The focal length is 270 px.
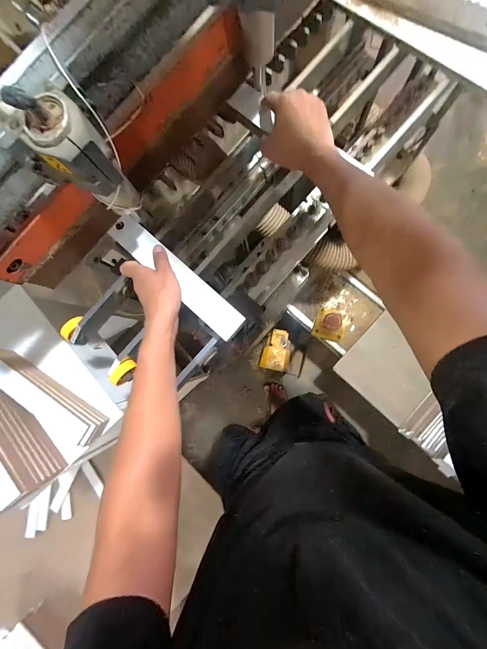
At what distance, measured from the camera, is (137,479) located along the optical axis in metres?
0.283

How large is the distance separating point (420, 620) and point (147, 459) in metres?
0.260

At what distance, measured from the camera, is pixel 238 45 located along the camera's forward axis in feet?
1.265

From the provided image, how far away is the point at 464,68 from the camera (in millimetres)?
426

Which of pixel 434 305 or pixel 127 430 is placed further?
pixel 127 430

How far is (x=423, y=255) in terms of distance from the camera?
238 mm

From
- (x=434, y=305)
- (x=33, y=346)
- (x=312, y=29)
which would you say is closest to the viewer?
(x=434, y=305)

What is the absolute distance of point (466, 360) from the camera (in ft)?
0.583

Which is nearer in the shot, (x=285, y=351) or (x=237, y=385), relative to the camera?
(x=285, y=351)

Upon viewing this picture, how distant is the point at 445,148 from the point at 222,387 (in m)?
1.770

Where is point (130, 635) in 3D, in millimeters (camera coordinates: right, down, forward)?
(-87, 238, 209)

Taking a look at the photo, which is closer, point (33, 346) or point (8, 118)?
point (8, 118)

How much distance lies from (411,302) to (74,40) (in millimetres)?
394

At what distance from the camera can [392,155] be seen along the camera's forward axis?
1.995ft

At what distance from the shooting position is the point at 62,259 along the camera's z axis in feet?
1.369

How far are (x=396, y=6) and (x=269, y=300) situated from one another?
0.524 m

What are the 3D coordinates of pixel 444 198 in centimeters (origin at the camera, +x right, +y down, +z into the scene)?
(109.2, -68.4, 147.9)

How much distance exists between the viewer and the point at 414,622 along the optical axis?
193mm

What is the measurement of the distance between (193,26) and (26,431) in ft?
2.433

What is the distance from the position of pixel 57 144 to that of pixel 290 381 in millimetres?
1341

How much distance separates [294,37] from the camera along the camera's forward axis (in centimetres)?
47.3

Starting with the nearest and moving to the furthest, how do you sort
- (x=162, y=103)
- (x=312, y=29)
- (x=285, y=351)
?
(x=162, y=103) < (x=312, y=29) < (x=285, y=351)

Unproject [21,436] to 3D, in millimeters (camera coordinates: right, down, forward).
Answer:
(-451, 228, 555)
